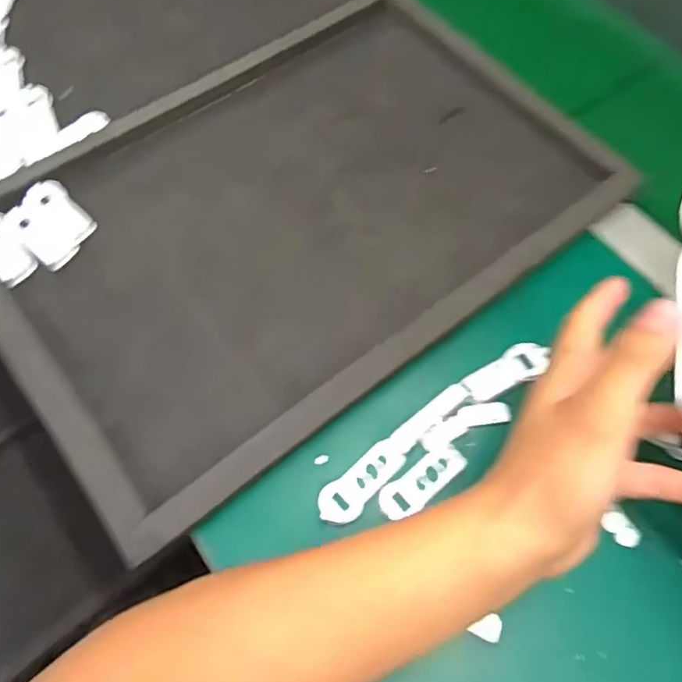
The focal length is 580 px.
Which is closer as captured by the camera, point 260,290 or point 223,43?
point 260,290

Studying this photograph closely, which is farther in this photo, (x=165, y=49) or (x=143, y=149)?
(x=165, y=49)

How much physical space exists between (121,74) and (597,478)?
0.465 metres

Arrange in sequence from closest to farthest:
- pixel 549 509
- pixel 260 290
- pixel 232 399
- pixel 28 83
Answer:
pixel 549 509
pixel 232 399
pixel 260 290
pixel 28 83

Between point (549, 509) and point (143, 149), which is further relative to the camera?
point (143, 149)

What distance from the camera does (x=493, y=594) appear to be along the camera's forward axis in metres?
0.277

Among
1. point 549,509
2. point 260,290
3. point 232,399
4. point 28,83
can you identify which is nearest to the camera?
point 549,509

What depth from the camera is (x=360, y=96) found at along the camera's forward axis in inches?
17.98

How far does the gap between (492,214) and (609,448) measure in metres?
0.223

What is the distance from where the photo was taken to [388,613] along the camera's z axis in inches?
10.50

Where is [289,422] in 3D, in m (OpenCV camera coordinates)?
(-0.031, 0.047, 0.343)

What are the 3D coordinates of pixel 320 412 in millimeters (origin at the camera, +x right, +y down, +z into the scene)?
(-14, 42, 349)

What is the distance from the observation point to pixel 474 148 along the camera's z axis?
44.3 cm

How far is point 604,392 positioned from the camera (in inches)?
10.10

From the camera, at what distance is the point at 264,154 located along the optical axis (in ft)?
1.408

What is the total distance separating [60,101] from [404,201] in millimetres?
286

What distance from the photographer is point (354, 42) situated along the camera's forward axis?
1.569 ft

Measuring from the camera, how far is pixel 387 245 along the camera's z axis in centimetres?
41.8

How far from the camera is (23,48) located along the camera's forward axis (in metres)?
0.452

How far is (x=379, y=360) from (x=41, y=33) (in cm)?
40.2

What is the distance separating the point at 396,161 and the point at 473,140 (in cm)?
6.2

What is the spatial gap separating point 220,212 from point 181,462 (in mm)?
179

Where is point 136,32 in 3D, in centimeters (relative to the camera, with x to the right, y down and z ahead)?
(-18.2, -27.4, 48.4)
